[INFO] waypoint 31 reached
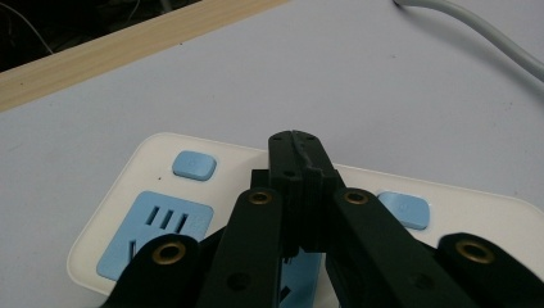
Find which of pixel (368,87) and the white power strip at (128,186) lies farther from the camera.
Pixel (368,87)
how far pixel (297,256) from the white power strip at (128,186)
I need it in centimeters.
Approximately 7.9 centimeters
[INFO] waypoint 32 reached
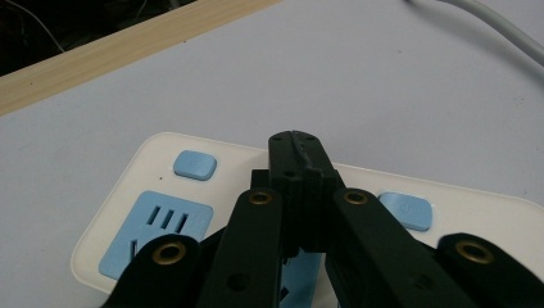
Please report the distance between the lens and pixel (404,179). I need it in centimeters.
Approximately 10.6 centimeters
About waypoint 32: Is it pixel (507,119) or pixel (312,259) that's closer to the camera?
Pixel (312,259)
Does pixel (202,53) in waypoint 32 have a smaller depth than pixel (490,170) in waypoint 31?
No
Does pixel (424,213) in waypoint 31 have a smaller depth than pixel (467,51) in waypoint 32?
Yes
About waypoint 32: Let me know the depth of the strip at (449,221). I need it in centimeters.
Approximately 9.5 centimeters
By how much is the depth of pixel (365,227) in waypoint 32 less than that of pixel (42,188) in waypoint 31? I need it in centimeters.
9.5 centimeters
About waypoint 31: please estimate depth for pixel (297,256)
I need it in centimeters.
Approximately 8.3 centimeters
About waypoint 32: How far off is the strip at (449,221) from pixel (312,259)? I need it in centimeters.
Approximately 5.2 centimeters
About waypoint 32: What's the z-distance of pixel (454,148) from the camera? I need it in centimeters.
Approximately 14.4 centimeters
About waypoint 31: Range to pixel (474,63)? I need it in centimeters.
Approximately 18.3 centimeters
